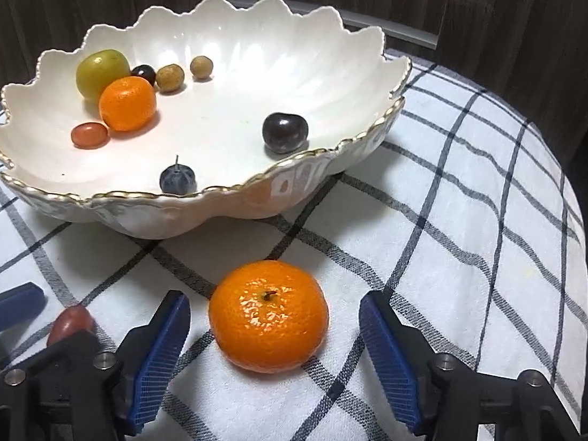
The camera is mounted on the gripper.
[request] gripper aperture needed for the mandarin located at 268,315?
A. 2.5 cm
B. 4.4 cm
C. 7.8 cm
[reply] B
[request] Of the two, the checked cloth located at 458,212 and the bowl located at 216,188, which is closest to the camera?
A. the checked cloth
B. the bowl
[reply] B
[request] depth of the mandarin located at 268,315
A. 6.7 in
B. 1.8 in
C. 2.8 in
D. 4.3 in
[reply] D
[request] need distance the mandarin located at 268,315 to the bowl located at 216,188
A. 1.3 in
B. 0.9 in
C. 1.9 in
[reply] C
